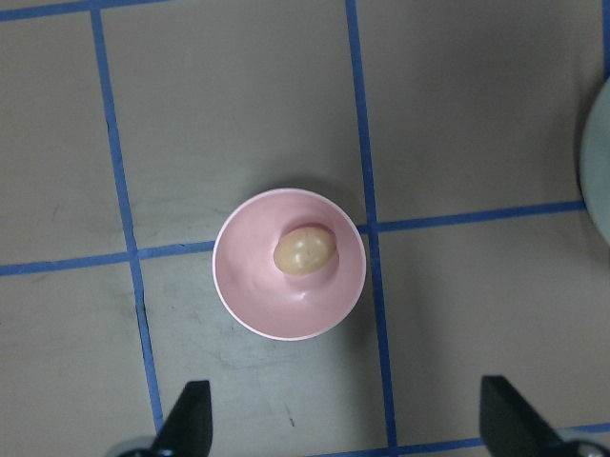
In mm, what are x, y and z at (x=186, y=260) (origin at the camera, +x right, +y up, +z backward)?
(-123, -33, -441)

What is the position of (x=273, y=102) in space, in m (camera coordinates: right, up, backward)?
(-0.035, 0.120, -0.423)

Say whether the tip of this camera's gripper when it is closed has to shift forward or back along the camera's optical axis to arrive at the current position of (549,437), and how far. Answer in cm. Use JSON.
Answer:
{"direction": "back", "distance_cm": 4.9}

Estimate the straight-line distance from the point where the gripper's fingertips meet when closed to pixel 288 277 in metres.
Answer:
0.28

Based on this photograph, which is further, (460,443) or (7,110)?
(460,443)

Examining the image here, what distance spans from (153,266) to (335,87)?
25.1cm

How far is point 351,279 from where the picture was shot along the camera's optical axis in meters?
0.40

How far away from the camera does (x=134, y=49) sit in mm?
417

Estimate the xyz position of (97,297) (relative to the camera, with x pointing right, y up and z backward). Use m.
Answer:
(-0.214, -0.071, -0.445)

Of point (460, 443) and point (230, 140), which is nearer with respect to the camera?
point (230, 140)

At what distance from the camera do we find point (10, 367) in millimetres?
454

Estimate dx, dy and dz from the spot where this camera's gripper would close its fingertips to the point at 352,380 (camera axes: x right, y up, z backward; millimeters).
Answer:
(33, -100, -296)

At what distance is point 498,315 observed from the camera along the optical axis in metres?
0.45

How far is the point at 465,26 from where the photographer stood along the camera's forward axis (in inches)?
16.34

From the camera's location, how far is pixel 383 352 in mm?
453

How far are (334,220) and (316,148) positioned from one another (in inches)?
2.98

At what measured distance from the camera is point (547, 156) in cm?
42.9

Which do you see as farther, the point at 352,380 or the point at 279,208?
the point at 352,380

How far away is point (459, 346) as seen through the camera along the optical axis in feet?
1.48

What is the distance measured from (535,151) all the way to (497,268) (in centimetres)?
12.0

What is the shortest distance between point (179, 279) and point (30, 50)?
0.851ft

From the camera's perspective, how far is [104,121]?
16.71 inches

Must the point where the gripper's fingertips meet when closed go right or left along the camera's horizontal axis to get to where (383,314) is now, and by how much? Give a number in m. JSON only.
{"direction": "right", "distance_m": 0.064}

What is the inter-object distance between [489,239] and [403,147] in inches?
4.97

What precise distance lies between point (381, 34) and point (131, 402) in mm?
446
